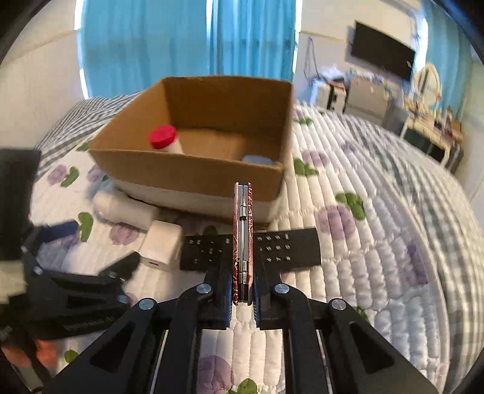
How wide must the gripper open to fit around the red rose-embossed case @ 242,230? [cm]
About 1.1 centimeters.
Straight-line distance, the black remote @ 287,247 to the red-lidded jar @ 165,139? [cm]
About 18.3 centimeters.
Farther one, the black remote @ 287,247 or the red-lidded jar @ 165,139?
The red-lidded jar.
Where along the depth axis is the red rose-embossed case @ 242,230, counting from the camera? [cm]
About 10.1 centimeters.
